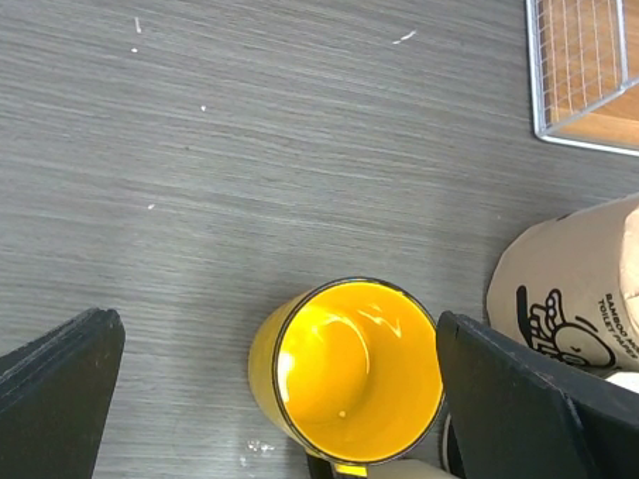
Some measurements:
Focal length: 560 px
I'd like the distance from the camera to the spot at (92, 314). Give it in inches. 5.2 inches.
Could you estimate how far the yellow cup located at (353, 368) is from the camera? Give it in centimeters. 33.3 centimeters.
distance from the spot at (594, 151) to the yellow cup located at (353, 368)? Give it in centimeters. 26.0 centimeters.
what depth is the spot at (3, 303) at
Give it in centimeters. 28.9 centimeters.
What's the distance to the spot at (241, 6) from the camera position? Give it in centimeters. 36.8 centimeters.
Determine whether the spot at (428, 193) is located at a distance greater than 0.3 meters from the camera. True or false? True.
